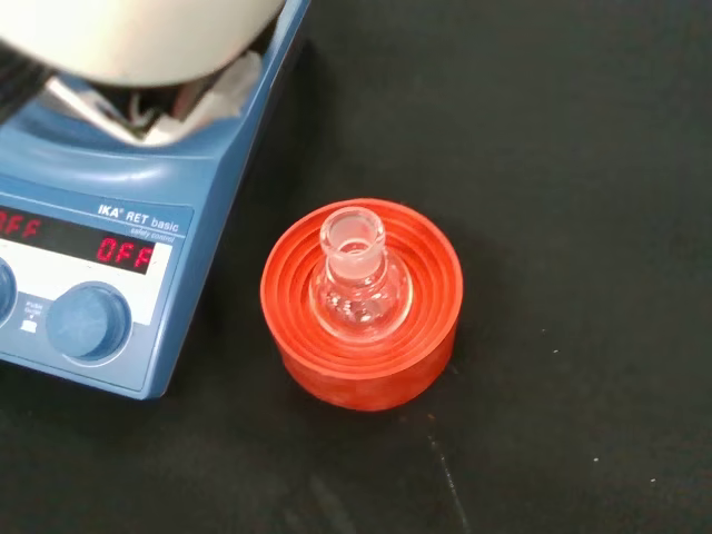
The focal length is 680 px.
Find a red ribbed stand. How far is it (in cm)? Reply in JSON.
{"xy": [372, 377], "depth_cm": 29.5}
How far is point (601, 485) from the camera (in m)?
0.314
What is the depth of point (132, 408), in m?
0.343
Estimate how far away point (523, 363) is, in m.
0.344
